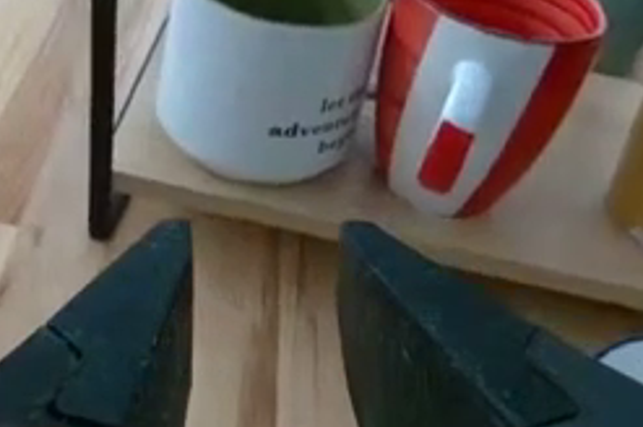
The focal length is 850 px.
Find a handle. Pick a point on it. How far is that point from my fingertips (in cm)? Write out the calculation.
Where the fingertips would meet: at (276, 261), depth ~ 11.0 cm
Handle: at (472, 82), depth ~ 32.8 cm
Forward = object depth - fingertip depth = 32.8 - 11.0 = 21.8 cm
Right of the fingertips ~ 9.7 cm
Down from the fingertips ~ -3.1 cm
Total distance = sqrt(forward**2 + right**2 + down**2) = sqrt(21.8**2 + 9.7**2 + (-3.1)**2) = 24.1 cm
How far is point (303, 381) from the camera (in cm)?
36.9
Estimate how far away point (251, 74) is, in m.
0.36
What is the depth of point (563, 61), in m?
0.33
